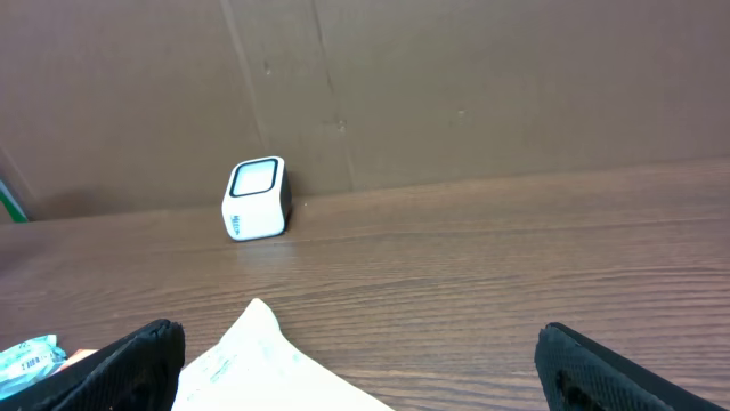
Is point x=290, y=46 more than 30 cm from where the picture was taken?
Yes.
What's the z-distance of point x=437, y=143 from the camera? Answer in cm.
60.5 cm.
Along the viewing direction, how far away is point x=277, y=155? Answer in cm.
66.8 cm.
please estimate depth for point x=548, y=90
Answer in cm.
54.1 cm.
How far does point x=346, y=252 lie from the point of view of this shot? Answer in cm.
48.6 cm.
